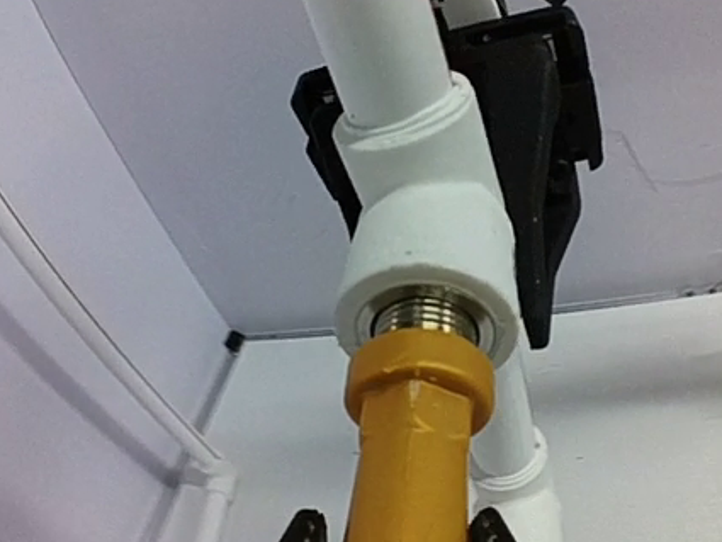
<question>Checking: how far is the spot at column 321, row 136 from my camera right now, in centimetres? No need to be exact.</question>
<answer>approximately 19 centimetres</answer>
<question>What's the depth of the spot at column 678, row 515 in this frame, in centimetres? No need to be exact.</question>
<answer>approximately 44 centimetres</answer>
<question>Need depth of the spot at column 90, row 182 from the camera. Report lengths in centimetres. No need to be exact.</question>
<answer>approximately 69 centimetres</answer>
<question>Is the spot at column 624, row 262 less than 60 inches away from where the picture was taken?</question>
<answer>yes</answer>
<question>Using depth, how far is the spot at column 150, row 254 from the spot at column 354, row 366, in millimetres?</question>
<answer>approximately 737 millimetres</answer>
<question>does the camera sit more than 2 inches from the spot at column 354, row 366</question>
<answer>yes</answer>
